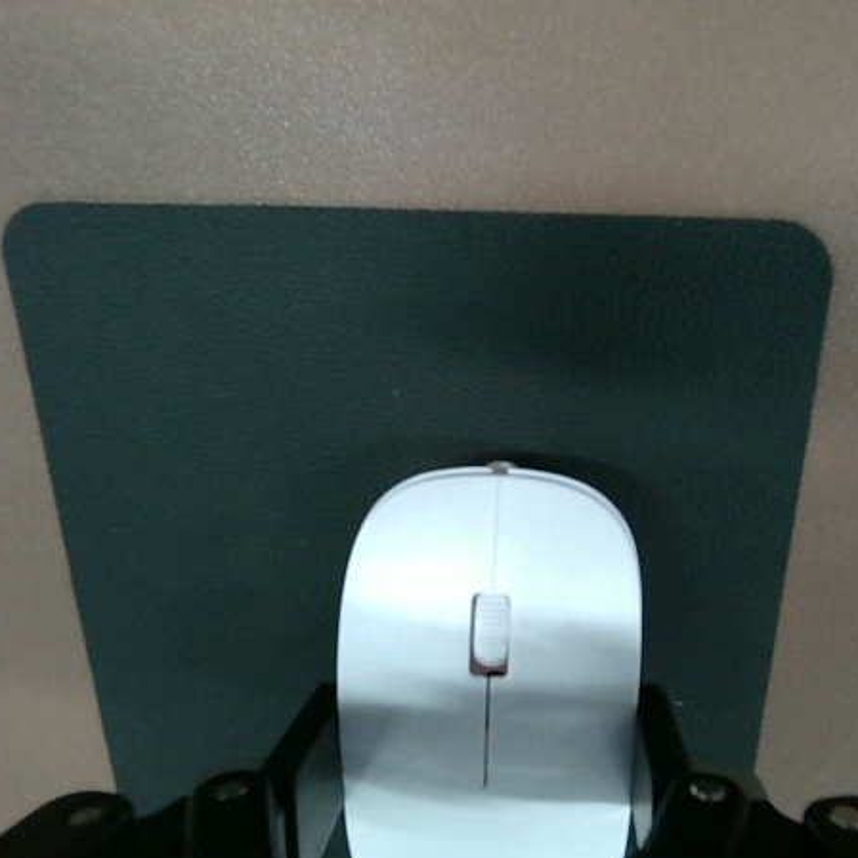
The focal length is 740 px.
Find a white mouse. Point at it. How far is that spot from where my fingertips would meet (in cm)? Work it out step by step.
Where the fingertips would meet: pixel (488, 746), depth: about 16.4 cm
White mouse: pixel (488, 620), depth: about 13.4 cm
Forward = object depth - fingertip depth = 13.4 - 16.4 = -3.0 cm
Right of the fingertips: about 0.2 cm
Down from the fingertips: about -3.5 cm
Total distance = sqrt(forward^2 + right^2 + down^2) = sqrt((-3.0)^2 + 0.2^2 + (-3.5)^2) = 4.6 cm
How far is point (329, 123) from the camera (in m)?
0.136
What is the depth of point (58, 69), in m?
0.136
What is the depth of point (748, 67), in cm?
12.9
